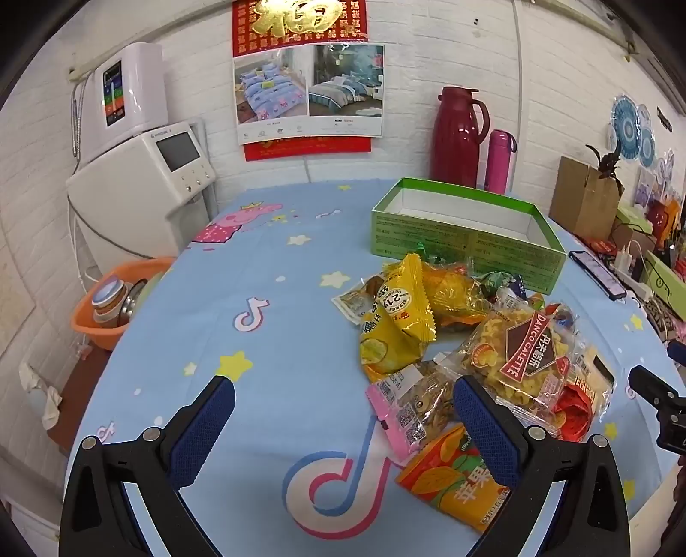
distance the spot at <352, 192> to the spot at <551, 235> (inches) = 18.7
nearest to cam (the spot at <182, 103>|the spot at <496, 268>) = spot at <496, 268>
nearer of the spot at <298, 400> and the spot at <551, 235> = spot at <298, 400>
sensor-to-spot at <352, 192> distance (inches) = 24.9
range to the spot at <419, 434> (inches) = 5.9
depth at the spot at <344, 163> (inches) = 27.0
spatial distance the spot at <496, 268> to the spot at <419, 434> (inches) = 10.3
